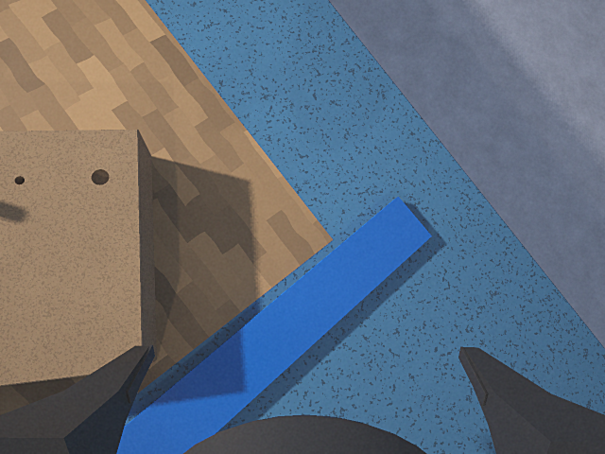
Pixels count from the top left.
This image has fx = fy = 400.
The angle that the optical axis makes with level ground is 74 degrees.
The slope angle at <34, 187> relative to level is 0 degrees.
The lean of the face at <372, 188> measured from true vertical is 90 degrees.
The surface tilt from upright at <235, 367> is 90 degrees.
